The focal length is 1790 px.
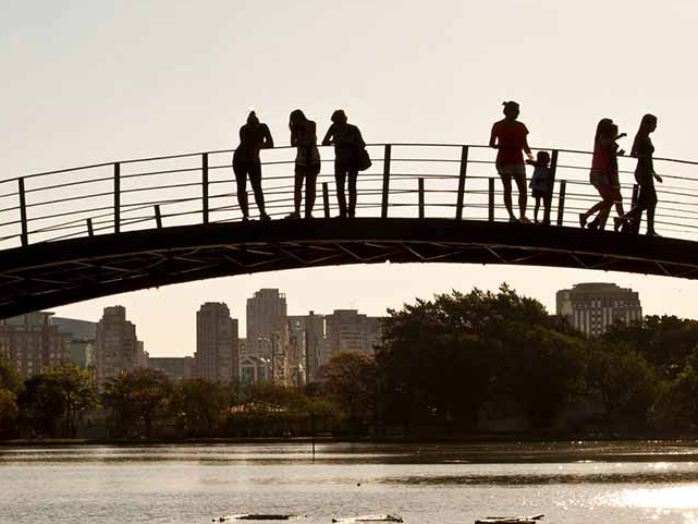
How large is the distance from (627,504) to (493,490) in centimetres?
1045

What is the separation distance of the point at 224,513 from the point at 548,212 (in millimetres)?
32025

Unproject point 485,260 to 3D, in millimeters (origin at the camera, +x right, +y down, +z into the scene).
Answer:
(2358, -19, 30941)

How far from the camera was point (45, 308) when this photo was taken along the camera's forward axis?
3263 centimetres

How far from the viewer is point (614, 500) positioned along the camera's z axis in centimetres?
6121

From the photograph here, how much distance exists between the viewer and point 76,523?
181ft

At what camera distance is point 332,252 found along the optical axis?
102 ft

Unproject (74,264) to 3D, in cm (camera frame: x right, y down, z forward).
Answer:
(-460, 4, 3005)

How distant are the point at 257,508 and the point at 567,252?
1358 inches

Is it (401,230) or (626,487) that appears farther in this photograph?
(626,487)

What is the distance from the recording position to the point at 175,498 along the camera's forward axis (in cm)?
6795

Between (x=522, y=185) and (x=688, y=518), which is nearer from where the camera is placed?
(x=522, y=185)

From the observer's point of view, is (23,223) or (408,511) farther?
(408,511)

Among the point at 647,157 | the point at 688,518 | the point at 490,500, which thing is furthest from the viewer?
the point at 490,500

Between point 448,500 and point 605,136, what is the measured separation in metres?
36.7

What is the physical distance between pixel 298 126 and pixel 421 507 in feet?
107

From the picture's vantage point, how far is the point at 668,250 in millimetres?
27549

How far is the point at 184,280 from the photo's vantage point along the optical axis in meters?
31.5

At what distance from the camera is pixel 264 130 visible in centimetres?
2843

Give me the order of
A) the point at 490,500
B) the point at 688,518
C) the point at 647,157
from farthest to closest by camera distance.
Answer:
the point at 490,500 → the point at 688,518 → the point at 647,157

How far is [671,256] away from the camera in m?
27.6

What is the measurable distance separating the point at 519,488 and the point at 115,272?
40223mm

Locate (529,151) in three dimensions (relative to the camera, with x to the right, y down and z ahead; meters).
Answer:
(2.84, -1.73, 28.02)
